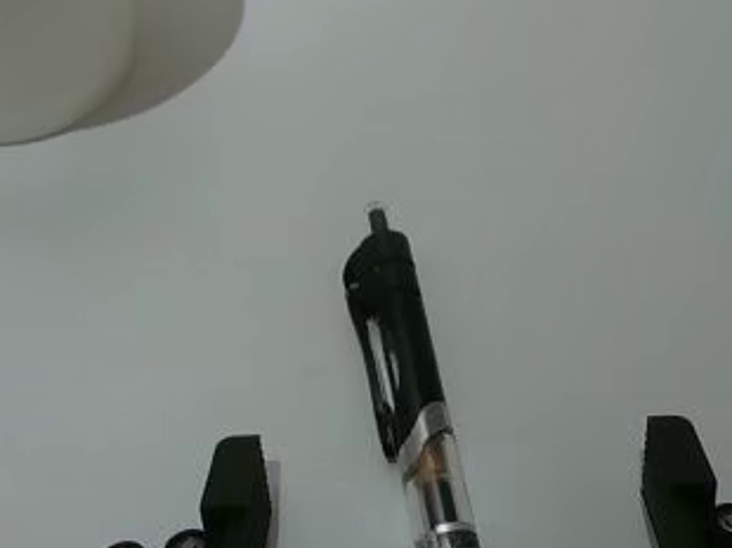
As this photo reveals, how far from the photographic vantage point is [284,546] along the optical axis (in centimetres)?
19.5

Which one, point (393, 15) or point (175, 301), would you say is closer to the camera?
point (175, 301)

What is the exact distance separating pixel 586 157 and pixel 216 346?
0.349 ft

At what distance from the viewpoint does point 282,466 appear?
20.3cm

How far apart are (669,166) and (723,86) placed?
36mm

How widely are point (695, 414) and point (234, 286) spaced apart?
0.109m

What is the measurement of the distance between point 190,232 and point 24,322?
0.042 m

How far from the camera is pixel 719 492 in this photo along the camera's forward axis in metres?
0.199

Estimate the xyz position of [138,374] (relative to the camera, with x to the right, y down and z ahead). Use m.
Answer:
(-0.050, 0.022, 0.213)

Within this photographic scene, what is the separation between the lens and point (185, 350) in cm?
21.6

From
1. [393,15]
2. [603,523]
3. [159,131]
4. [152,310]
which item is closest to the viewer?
[603,523]

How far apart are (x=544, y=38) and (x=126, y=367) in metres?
0.146

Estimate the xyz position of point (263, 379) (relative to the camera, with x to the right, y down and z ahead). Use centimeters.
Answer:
(-2.2, 2.3, 21.3)

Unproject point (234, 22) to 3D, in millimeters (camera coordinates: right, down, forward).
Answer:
(-38, -73, 268)

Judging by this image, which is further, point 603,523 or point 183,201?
point 183,201

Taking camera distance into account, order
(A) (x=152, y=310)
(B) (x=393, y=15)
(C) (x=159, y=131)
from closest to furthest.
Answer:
(A) (x=152, y=310)
(C) (x=159, y=131)
(B) (x=393, y=15)

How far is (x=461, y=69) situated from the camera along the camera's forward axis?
25.7 centimetres

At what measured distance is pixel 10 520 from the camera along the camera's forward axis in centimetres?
19.9

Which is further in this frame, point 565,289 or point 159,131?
point 159,131

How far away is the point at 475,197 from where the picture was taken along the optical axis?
0.235 metres

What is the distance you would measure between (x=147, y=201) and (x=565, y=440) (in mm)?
116

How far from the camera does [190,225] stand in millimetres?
232

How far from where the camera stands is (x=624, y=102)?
25.1 cm
